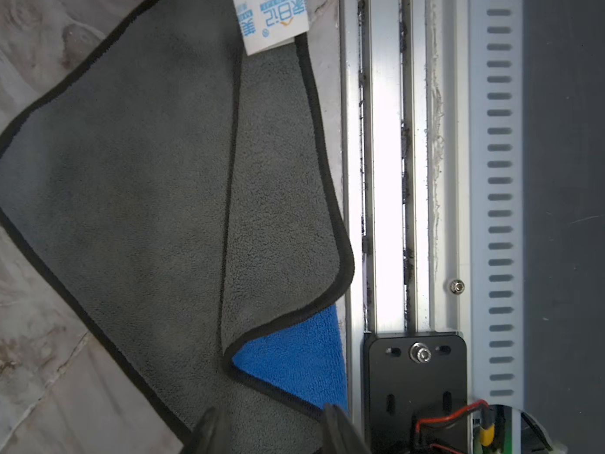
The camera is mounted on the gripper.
need to line up on the aluminium rail at pixel (383, 164), how much each way
[1] left: 75 millimetres and up: 46 millimetres [2] left: 75 millimetres and down: 46 millimetres [3] right: 75 millimetres and down: 46 millimetres [4] right: 75 millimetres and up: 46 millimetres
4
From the tips of the fingers, how far forward along the approach axis is the aluminium rail at pixel (383, 164)?
[1] 263 millimetres [2] 149 millimetres [3] 464 millimetres [4] 820 millimetres
2
